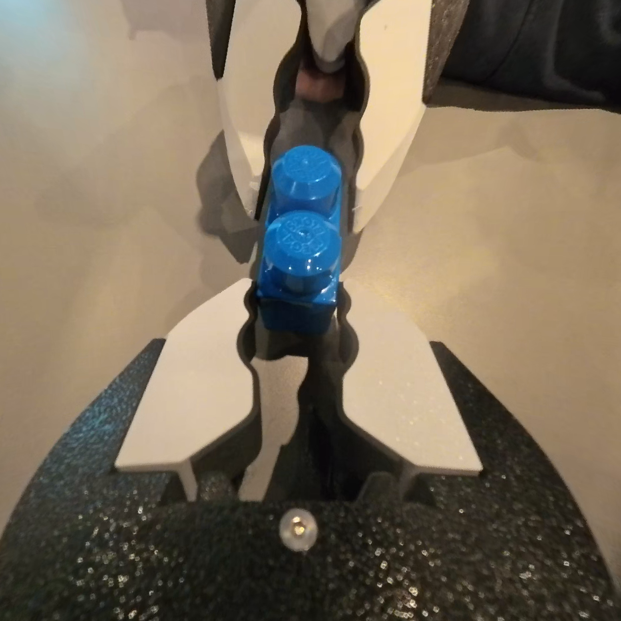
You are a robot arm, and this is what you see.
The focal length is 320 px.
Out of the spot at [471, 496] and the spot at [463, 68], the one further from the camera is the spot at [463, 68].
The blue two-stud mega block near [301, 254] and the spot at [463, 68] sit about 20.9 cm from each other.
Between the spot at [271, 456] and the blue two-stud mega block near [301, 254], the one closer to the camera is the blue two-stud mega block near [301, 254].
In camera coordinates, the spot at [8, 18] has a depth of 23.1 cm.
